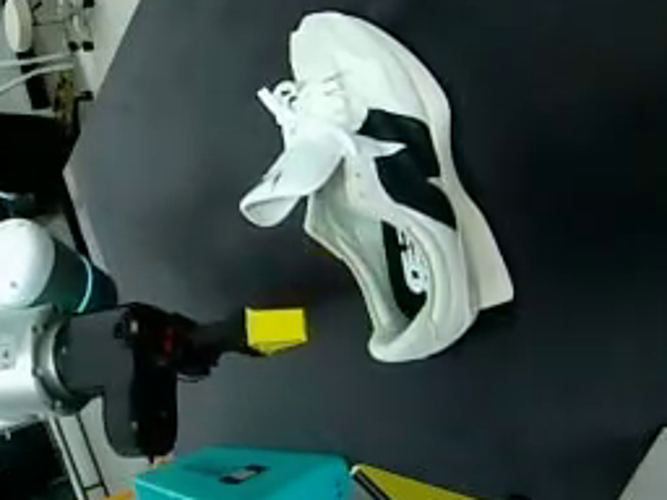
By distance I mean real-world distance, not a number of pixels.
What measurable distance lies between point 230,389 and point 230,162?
1.154 ft

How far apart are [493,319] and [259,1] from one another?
1.277 feet

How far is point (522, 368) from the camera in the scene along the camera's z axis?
0.430 m

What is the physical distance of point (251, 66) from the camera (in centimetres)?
58.3

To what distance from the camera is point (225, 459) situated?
2.569 ft

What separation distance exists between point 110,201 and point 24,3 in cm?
211.8

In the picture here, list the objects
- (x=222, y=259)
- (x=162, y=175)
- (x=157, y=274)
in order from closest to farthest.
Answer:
(x=222, y=259) → (x=162, y=175) → (x=157, y=274)

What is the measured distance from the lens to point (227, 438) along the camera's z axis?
33.80 inches

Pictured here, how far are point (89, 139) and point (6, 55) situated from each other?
322.2 centimetres

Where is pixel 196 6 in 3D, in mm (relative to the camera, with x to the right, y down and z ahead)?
(-153, -305, 625)

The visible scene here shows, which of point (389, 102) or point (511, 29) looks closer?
point (511, 29)

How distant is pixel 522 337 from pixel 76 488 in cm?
277.9

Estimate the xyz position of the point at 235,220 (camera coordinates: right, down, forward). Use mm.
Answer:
(-123, -38, 687)

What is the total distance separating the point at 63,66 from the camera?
3.086m

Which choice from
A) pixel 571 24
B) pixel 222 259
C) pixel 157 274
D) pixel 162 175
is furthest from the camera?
pixel 157 274

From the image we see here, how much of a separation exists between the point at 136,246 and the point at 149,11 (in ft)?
1.418

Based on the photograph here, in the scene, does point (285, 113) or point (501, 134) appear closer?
point (501, 134)

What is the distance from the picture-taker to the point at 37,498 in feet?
7.588

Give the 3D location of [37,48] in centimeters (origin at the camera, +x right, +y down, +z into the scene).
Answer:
(-189.8, -141.0, 313.8)

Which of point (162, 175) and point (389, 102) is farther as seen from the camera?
point (162, 175)

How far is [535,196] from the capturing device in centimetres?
39.1

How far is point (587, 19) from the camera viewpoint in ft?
1.053

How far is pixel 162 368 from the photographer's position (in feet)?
1.231
